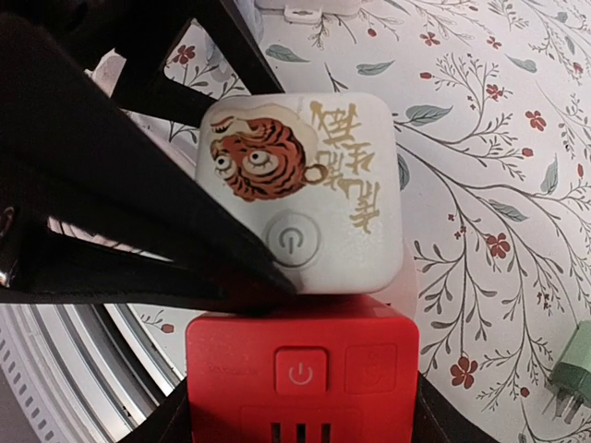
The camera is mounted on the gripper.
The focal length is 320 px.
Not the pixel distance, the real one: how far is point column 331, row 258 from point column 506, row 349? Approximately 144 millimetres.
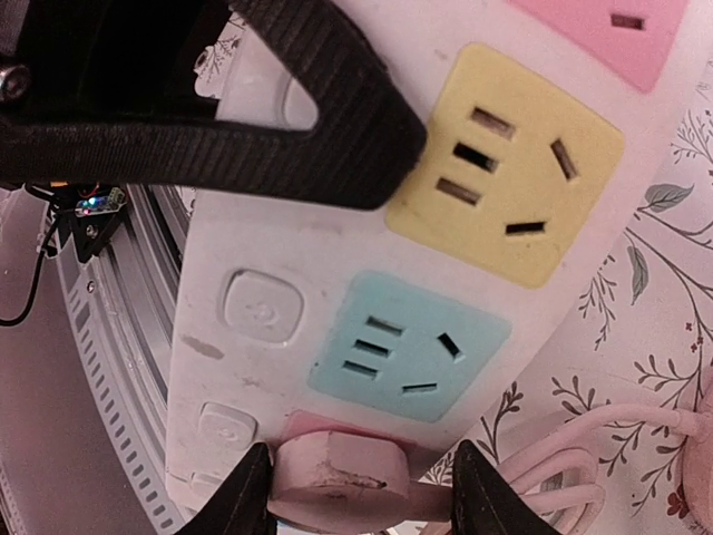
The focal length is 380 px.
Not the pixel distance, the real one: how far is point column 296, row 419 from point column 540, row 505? Approximately 98 millimetres.
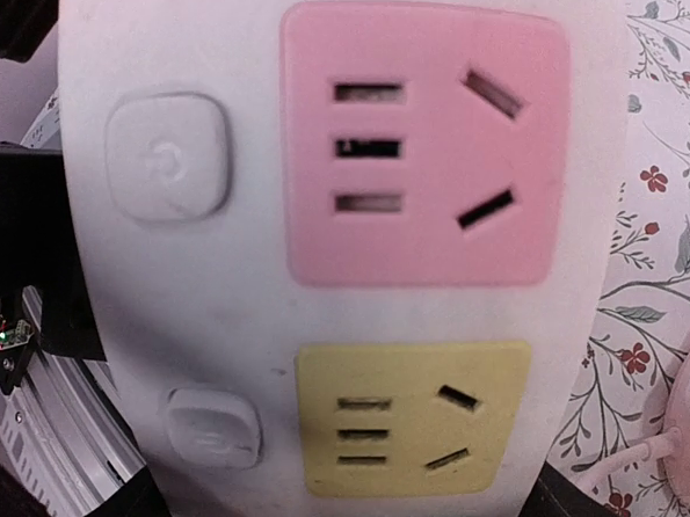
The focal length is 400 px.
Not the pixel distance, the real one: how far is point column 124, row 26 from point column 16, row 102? Approximately 525 millimetres.
